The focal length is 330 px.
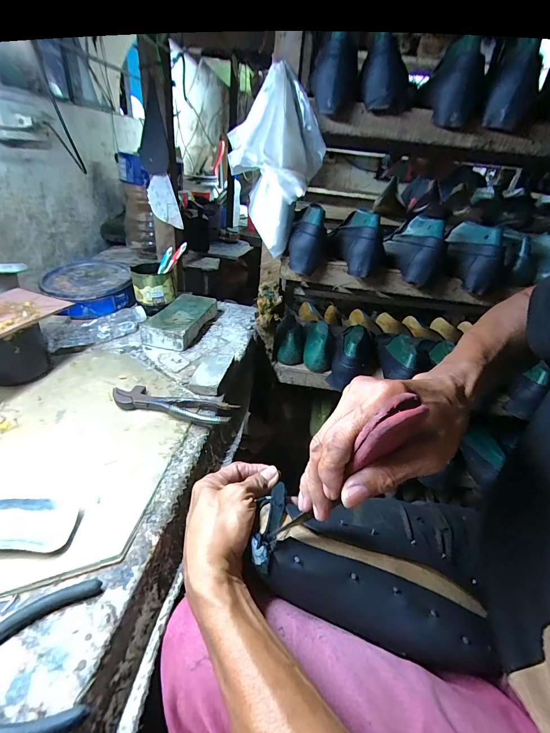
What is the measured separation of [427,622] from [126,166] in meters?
1.113

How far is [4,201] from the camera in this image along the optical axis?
0.793 m

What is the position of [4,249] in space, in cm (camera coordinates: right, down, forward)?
(-66.0, -28.6, 80.2)

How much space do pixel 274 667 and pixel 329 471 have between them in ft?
0.416

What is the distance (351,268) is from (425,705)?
569 mm

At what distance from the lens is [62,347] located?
600 mm

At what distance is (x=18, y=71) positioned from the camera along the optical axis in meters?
1.175

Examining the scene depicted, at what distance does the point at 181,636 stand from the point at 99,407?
32.7cm

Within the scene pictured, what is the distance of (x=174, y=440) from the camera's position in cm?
43.7

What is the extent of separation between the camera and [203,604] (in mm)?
244

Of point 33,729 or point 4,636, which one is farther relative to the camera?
point 4,636

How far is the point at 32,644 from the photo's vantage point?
256mm

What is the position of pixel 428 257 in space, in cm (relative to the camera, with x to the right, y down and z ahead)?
(27.1, -19.3, 58.0)

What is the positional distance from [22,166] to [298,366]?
858 millimetres

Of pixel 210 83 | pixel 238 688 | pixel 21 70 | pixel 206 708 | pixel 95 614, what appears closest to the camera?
pixel 238 688

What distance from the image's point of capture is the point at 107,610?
27.8 centimetres

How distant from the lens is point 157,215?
759mm

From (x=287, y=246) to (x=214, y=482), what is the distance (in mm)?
463

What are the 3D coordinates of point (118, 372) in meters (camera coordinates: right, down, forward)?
(-0.268, 0.010, 0.562)

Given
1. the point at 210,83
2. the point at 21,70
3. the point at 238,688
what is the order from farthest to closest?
the point at 210,83 > the point at 21,70 > the point at 238,688

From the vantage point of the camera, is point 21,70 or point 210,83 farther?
point 210,83

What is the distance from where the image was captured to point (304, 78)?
51.8 centimetres

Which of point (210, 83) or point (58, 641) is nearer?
point (58, 641)
